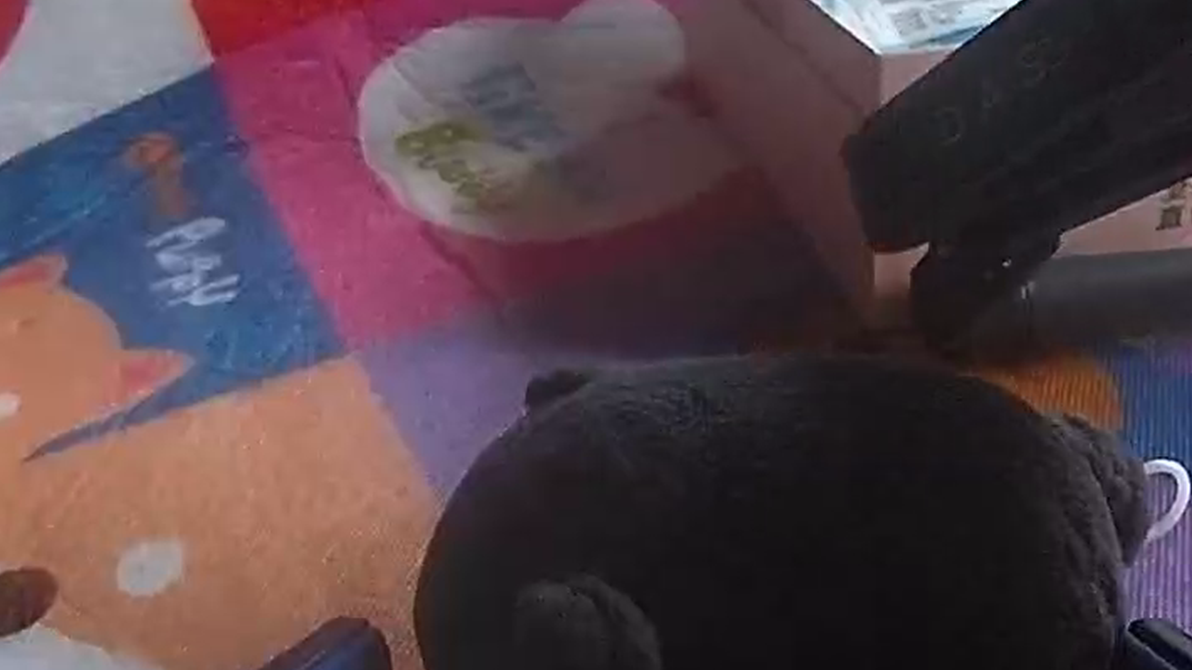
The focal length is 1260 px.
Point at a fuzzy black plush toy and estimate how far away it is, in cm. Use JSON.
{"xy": [776, 566], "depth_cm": 12.1}
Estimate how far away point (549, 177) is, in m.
0.392
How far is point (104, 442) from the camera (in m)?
0.274
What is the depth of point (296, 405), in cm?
28.5
